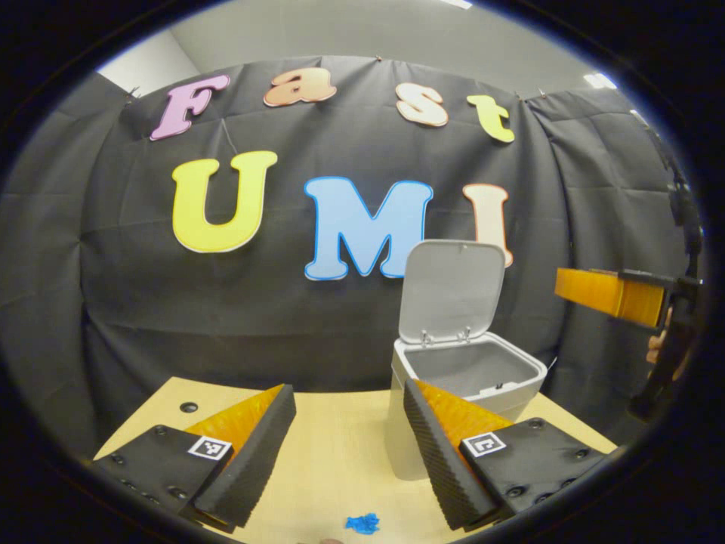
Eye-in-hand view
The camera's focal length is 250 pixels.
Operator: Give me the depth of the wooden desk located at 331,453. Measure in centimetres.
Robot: 40.0
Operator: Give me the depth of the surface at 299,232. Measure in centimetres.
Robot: 71.1
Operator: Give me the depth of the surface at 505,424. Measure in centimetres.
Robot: 7.3
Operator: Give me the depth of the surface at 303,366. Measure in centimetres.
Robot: 73.3
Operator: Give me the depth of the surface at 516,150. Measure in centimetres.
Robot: 82.0
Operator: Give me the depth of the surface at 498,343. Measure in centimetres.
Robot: 43.6
